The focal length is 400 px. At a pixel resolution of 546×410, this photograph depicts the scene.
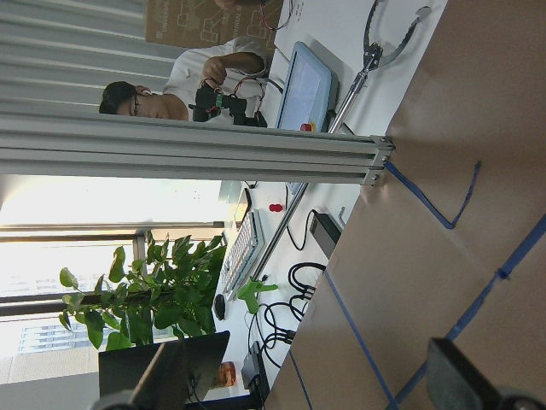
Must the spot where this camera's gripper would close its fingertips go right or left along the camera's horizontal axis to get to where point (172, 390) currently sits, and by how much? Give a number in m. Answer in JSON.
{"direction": "left", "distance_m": 0.044}

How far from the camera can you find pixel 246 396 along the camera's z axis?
117.3 cm

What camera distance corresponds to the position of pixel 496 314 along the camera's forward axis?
1.270 feet

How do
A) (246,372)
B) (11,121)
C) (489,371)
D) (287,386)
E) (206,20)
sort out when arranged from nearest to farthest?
(11,121) → (489,371) → (287,386) → (246,372) → (206,20)

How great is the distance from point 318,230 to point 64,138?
534 mm

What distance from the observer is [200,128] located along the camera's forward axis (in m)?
0.436

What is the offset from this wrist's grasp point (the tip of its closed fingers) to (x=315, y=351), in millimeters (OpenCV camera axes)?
(63, 213, 574)

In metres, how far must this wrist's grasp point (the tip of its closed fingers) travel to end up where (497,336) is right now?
0.314

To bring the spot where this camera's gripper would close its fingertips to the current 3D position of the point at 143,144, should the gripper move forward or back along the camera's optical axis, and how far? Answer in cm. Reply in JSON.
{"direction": "forward", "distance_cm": 25.4}

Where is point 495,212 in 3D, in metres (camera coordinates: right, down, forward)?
(0.217, 0.007, 0.390)

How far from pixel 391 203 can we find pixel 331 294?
220 mm

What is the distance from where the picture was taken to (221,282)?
161.4cm

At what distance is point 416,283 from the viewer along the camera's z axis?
489 mm

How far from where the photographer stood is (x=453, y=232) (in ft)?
1.436

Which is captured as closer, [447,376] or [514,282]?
[447,376]

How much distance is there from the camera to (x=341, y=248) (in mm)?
649

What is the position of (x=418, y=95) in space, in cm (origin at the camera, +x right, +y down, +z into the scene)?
(17.6, -13.5, 48.8)

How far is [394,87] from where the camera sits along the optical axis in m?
0.645

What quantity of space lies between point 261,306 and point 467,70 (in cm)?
92.0

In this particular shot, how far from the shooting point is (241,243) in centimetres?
129.8

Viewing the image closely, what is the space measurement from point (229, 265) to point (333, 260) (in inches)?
32.30

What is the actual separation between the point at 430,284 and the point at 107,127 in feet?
1.304

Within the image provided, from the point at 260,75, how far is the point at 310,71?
592 mm

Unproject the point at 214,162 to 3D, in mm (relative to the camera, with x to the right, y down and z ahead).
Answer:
(-69, -48, 452)

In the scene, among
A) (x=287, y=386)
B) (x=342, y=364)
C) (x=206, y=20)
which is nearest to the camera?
(x=342, y=364)

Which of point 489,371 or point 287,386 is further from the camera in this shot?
point 287,386
